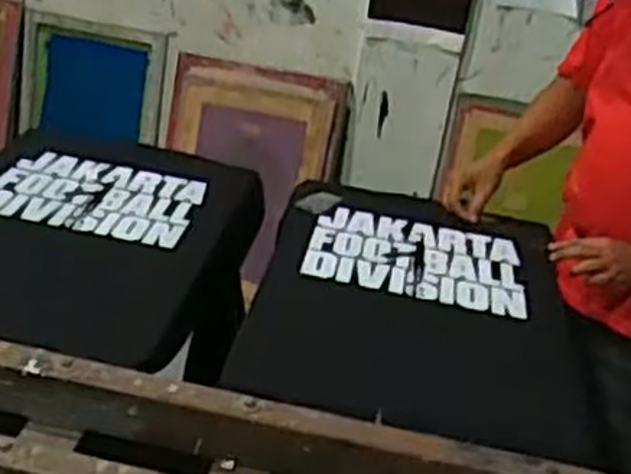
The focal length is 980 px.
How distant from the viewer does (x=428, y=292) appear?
1.34 m

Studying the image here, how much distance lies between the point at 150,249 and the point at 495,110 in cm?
170.7

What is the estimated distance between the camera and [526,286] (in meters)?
1.37

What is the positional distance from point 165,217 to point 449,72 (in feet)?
5.28

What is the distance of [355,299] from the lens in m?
1.32

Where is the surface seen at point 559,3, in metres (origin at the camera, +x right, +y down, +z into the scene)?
(0.669, -0.640, 2.700)

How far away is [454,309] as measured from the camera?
1.32 m

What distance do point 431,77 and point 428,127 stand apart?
0.15m

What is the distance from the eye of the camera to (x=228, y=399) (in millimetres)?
993

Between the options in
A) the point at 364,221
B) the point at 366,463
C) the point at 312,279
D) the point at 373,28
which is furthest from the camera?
the point at 373,28

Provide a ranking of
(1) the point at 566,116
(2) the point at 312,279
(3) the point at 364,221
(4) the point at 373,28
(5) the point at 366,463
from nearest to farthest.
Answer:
(5) the point at 366,463 → (2) the point at 312,279 → (3) the point at 364,221 → (1) the point at 566,116 → (4) the point at 373,28

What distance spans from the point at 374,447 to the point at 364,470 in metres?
0.03

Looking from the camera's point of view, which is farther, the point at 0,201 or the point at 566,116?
the point at 566,116

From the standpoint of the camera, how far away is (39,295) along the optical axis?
135.1 centimetres

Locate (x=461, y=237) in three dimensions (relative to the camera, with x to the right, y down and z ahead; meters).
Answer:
(0.222, 0.001, 1.509)

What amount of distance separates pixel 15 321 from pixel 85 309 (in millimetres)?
102

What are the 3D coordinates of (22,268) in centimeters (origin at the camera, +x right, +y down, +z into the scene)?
(-41.0, 4.4, 135.7)

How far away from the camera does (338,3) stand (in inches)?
112.54

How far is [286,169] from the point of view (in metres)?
2.92

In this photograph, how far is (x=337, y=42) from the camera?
2903mm

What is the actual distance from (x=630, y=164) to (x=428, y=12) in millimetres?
1378

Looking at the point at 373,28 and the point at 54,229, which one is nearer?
the point at 54,229
